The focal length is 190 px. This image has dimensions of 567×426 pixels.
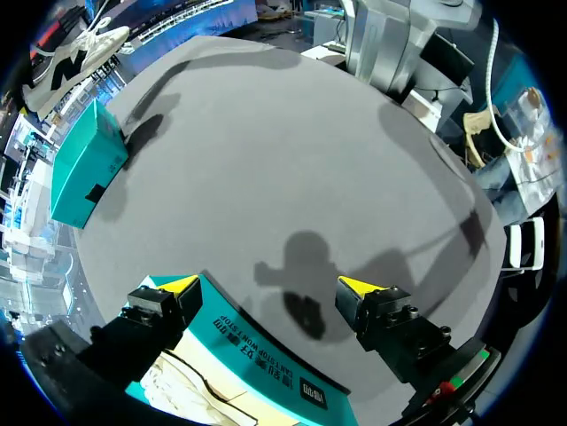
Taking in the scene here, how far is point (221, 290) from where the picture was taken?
0.943ft

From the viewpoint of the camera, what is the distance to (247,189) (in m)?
0.332

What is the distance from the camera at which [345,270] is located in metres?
0.283

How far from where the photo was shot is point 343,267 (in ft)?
0.932

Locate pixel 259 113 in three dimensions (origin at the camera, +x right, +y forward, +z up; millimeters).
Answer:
(-42, 381, 224)

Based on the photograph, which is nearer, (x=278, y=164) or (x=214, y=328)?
(x=214, y=328)

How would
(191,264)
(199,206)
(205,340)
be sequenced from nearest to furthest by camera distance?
(205,340)
(191,264)
(199,206)

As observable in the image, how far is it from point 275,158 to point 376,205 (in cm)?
20.7

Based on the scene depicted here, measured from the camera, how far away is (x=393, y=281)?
0.879ft

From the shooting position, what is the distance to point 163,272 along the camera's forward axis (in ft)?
0.987

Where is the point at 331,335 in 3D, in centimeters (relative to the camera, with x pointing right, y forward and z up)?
(9.0, 25.4, -20.5)

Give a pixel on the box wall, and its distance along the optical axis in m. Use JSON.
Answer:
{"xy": [266, 351], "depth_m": 0.217}

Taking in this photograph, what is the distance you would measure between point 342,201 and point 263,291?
0.201m

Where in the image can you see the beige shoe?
(182, 390)

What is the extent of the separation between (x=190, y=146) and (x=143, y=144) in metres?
0.179

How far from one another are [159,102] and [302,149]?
19.62 inches

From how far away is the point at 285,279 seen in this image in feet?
0.941

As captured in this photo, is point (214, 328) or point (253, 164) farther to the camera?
point (253, 164)

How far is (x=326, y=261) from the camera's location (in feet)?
0.950
